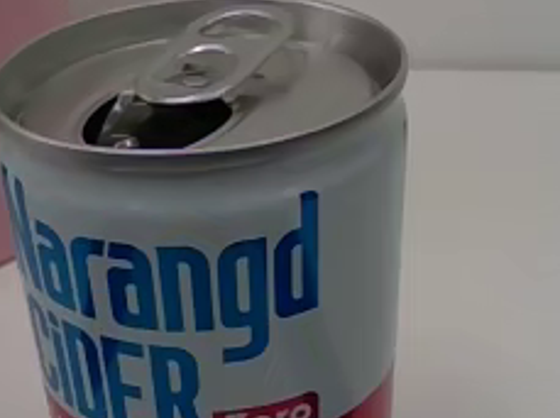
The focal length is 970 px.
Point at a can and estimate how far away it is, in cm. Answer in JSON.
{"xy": [209, 253], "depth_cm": 10.6}
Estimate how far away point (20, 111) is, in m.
0.124
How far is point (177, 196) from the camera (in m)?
0.102
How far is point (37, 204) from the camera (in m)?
0.111
